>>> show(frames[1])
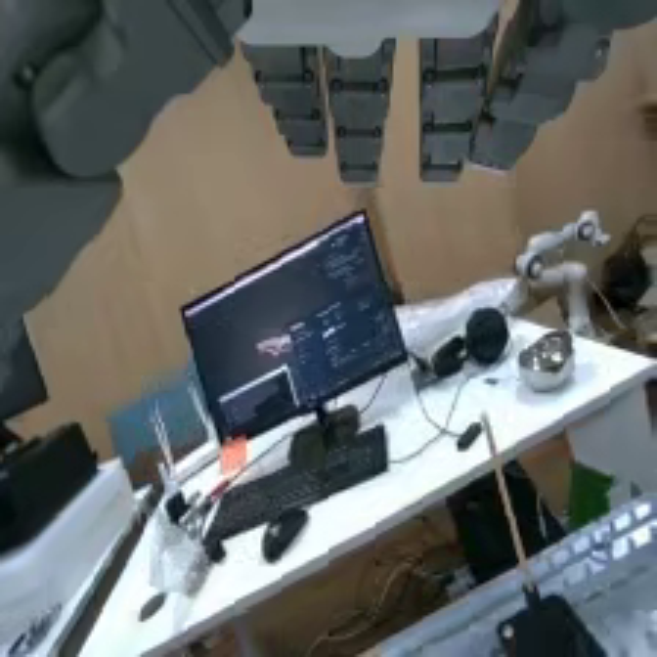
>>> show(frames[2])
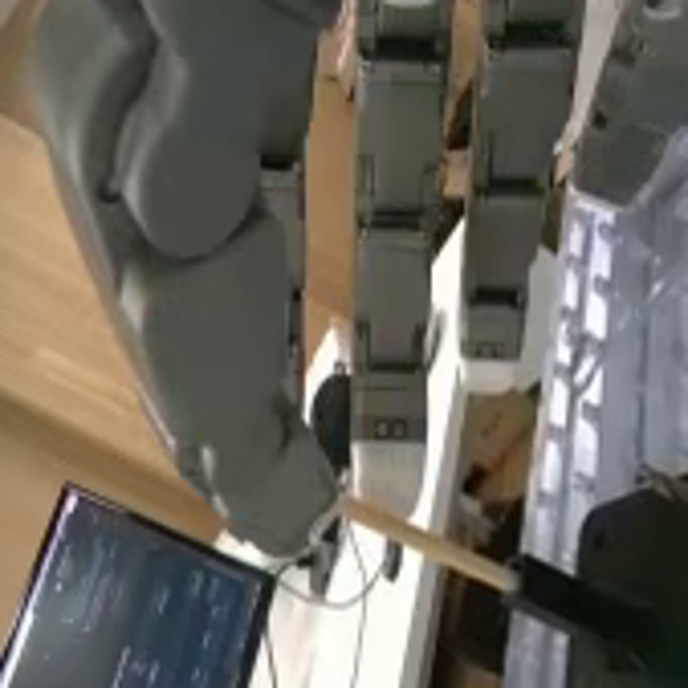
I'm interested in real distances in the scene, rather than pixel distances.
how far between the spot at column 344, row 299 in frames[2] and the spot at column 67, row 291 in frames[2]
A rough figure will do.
approximately 131 centimetres
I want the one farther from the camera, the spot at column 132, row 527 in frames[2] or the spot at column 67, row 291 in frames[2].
the spot at column 67, row 291 in frames[2]
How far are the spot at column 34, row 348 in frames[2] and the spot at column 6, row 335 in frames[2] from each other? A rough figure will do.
approximately 12 centimetres
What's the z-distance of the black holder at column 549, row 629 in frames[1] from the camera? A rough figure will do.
approximately 37 centimetres
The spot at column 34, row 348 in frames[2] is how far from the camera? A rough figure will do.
approximately 237 centimetres
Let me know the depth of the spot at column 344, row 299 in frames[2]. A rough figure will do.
approximately 302 centimetres
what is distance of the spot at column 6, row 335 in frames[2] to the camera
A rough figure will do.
approximately 237 centimetres
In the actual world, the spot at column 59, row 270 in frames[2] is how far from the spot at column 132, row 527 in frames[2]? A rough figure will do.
approximately 196 centimetres
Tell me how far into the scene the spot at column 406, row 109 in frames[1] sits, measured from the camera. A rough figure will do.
approximately 252 centimetres
